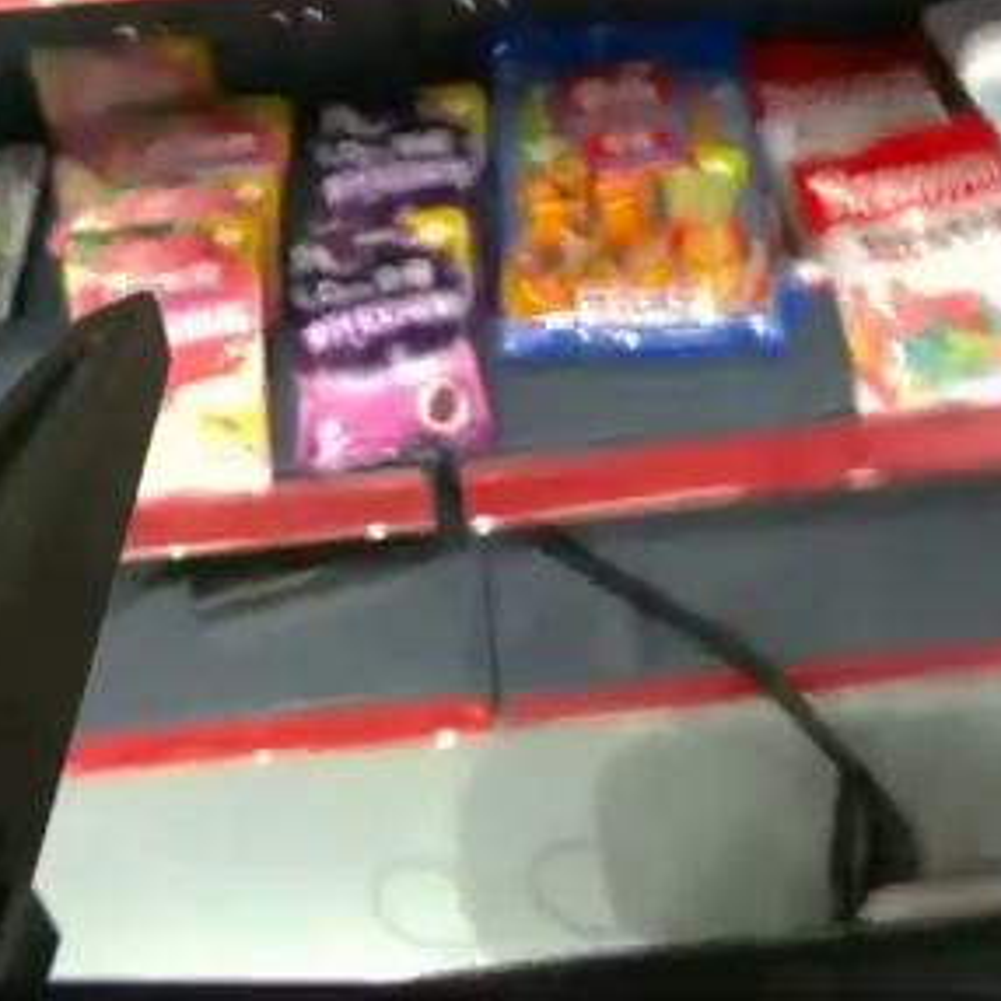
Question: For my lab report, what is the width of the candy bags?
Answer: 15.6 centimetres.

